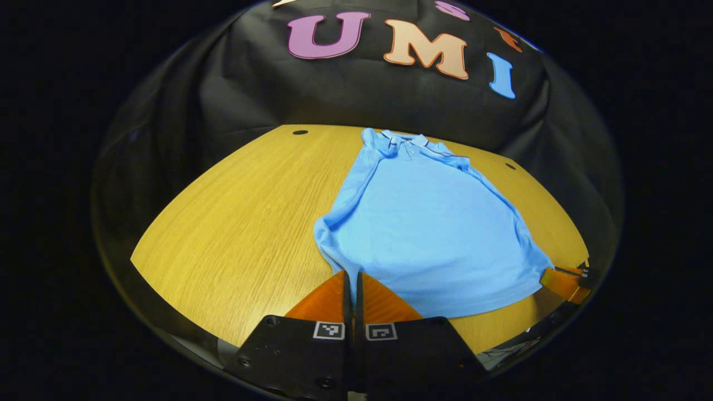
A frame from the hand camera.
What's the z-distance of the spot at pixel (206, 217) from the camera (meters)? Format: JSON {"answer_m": 0.198}
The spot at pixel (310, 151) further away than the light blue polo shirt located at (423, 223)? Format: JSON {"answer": true}
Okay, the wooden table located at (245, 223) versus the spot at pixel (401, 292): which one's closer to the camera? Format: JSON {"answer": "spot at pixel (401, 292)"}
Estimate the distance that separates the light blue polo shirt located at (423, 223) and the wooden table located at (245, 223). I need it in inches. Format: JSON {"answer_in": 9.5}
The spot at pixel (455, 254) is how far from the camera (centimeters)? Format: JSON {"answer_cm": 18.8}
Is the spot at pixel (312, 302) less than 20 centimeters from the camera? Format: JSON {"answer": true}
